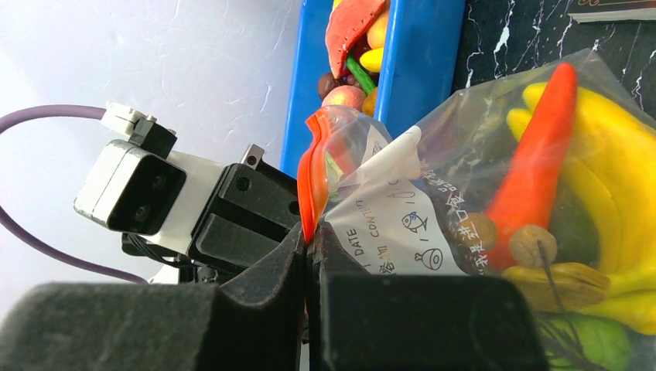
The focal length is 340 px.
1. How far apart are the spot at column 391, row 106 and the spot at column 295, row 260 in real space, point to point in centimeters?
29.6
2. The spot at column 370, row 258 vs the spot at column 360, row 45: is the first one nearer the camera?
Yes.
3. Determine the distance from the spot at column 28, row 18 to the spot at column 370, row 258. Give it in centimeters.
67.3
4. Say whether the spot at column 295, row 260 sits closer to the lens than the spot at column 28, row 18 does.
Yes.
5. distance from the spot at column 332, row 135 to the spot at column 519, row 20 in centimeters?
31.4
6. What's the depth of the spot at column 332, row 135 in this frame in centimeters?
17.4
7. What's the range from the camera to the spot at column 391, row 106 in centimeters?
36.3
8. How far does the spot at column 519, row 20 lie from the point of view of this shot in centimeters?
35.6
